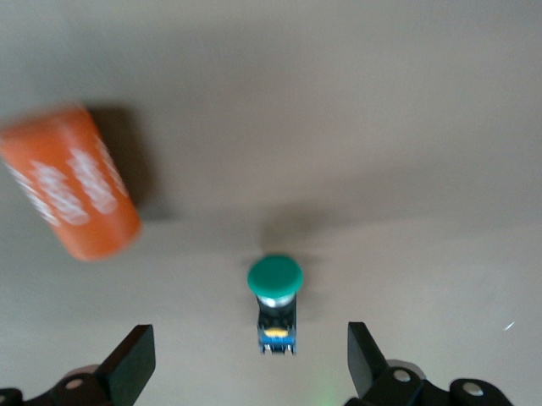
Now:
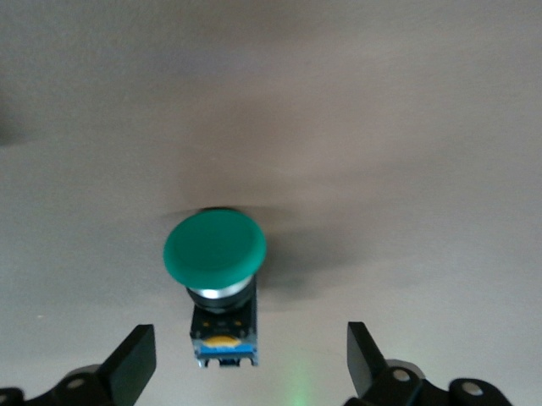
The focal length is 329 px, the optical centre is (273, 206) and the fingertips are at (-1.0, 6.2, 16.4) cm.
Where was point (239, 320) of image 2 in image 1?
[286, 320]
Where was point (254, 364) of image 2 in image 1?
[293, 354]
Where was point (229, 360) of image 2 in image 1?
[278, 348]
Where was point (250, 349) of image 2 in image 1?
[291, 341]
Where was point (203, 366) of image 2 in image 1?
[262, 352]
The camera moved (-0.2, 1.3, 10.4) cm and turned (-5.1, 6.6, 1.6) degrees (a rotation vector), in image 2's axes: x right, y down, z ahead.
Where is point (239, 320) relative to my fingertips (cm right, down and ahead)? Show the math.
Same point in image 1: (286, 320)
Lens distortion: small
With the camera's turn undone = (286, 320) rotated by (5.1, -6.6, -1.6) degrees = (251, 288)
Parallax in y = 288 - 320 = -32 px
Pixels from centre = 288 - 206 = 82 px
Depth = (focal length · move down - pixels from centre · move ahead) / parallax = (329 · 1.3 - 82 · 10.4) / (-32) = (427.7 - 852.8) / (-32) = -425.1 / (-32) = 13.3 cm
Right of the camera = (x - centre x) · depth / focal length = (239 - 273) · 13.3 / 329 = -1.4 cm
Down from the camera = (y - centre y) · depth / focal length = (320 - 206) · 13.3 / 329 = 4.6 cm
Offset = (right, down, depth) - fingertips = (-1.4, 4.6, 13.3) - (-1.0, 6.2, 16.4) = (-0.4, -1.6, -3.1) cm
Between the fingers? no
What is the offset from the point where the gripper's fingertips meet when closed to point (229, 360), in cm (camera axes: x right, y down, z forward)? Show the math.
Same point in image 1: (278, 348)
Lens distortion: small
With the camera's turn undone = (278, 348) rotated by (5.1, -6.6, -1.6) degrees = (244, 315)
Parallax in y = 315 - 360 = -45 px
Pixels from centre = 315 - 206 = 109 px
Depth = (focal length · move down - pixels from centre · move ahead) / parallax = (329 · 1.3 - 109 · 10.4) / (-45) = (427.7 - 1133.6) / (-45) = -705.9 / (-45) = 15.7 cm
Right of the camera = (x - centre x) · depth / focal length = (229 - 273) · 15.7 / 329 = -2.1 cm
Down from the camera = (y - centre y) · depth / focal length = (360 - 206) · 15.7 / 329 = 7.3 cm
Offset = (right, down, depth) - fingertips = (-2.1, 7.3, 15.7) - (-1.0, 6.2, 16.4) = (-1.1, 1.1, -0.7) cm
Between the fingers? maybe
